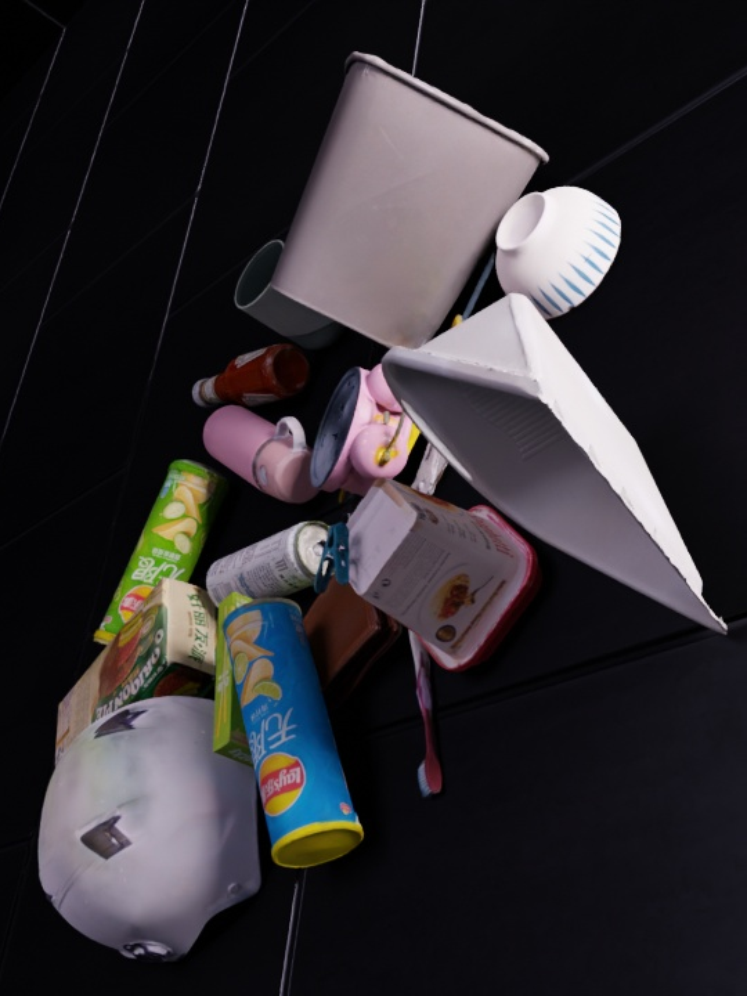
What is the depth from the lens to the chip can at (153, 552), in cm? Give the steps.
Opposite edges: (187, 460), (104, 645)
Real span across the view ≈ 22.1 cm
Apparent span = √((187 - 104)² + (645 - 460)²) = 203 px
Focal length ≈ 1270 px
Depth = focal length · real span / apparent span = 1270 · 22.1 / 203 = 138.3 cm
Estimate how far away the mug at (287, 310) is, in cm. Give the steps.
Opposite edges: (256, 251), (322, 348)
Real span across the view ≈ 12.6 cm
Apparent span = √((322 - 256)² + (348 - 251)²) = 117 px
Depth = focal length · real span / apparent span = 1270 · 12.6 / 117 = 136.8 cm
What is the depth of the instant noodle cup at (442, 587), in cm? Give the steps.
Opposite edges: (363, 497), (511, 624)
Real span across the view ≈ 14.9 cm
Apparent span = √((511 - 363)² + (624 - 497)²) = 195 px
Depth = focal length · real span / apparent span = 1270 · 14.9 / 195 = 97.0 cm
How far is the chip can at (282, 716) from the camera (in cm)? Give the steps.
Opposite edges: (257, 599), (322, 863)
Real span across the view ≈ 22.0 cm
Apparent span = √((322 - 257)² + (863 - 599)²) = 272 px
Depth = focal length · real span / apparent span = 1270 · 22.0 / 272 = 102.7 cm
